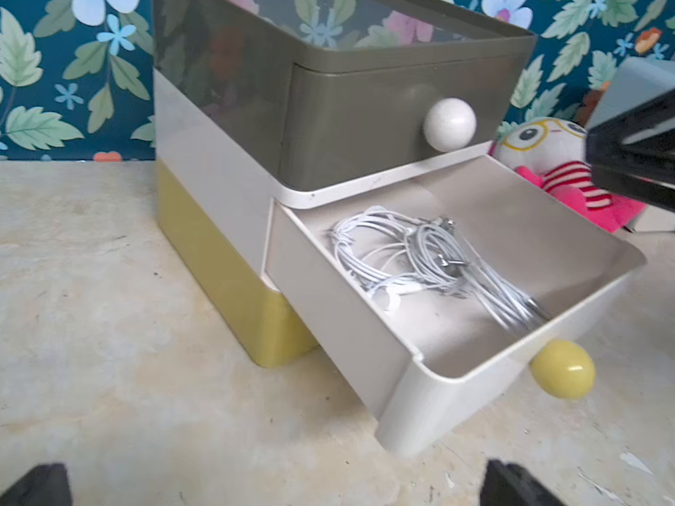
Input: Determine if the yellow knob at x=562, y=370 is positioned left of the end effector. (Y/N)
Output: N
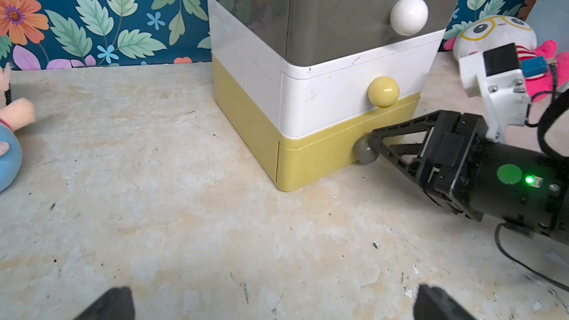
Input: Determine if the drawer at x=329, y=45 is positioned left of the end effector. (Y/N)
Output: N
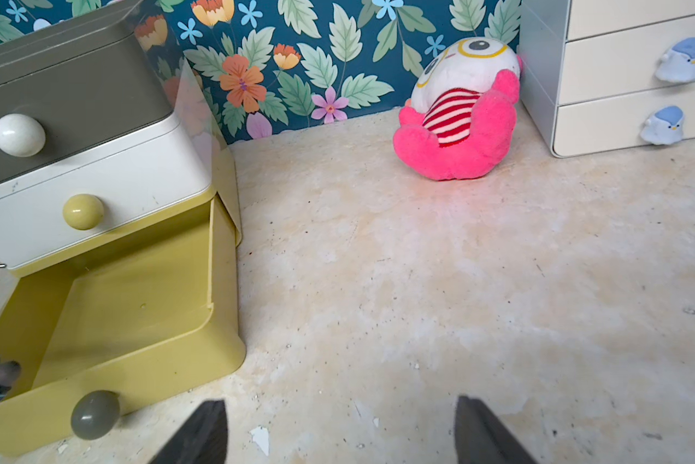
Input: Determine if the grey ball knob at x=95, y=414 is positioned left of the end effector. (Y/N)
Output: Y
